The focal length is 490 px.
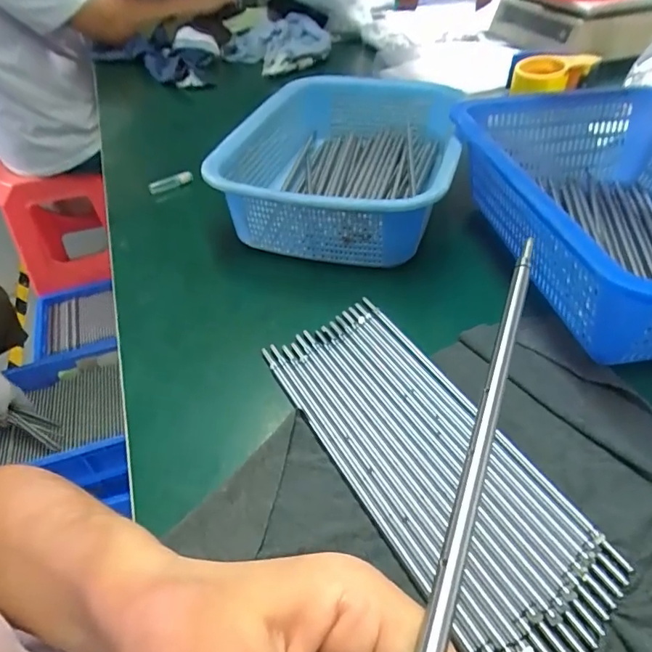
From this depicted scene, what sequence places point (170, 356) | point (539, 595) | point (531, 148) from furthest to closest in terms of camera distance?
1. point (531, 148)
2. point (170, 356)
3. point (539, 595)

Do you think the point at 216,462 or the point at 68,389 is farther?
the point at 68,389

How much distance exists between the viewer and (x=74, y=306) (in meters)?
1.37

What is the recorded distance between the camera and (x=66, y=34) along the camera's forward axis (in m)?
0.89

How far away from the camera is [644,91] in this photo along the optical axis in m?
0.54

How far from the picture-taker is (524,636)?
25.7 cm

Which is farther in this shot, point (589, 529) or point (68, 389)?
point (68, 389)

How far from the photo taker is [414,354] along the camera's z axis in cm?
40.8

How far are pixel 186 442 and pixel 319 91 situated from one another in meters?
0.50

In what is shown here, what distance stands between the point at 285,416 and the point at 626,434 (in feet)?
0.79

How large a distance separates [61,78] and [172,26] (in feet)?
0.95

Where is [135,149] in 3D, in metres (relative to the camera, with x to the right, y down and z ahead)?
(-0.401, -0.370, 1.035)

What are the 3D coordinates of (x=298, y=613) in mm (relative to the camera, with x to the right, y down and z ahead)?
(-8, 82, 140)

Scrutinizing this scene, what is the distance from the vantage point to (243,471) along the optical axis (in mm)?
334

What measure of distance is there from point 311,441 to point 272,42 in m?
0.81

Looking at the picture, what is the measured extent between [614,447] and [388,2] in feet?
3.35

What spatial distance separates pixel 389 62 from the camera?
0.90 meters

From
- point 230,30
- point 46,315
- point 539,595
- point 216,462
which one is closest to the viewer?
point 539,595

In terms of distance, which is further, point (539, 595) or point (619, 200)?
point (619, 200)

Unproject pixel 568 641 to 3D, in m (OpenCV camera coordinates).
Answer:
(0.125, 0.163, 0.255)

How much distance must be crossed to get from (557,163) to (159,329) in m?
0.48

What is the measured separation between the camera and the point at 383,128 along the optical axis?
68.5 cm

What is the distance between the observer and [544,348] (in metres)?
0.42
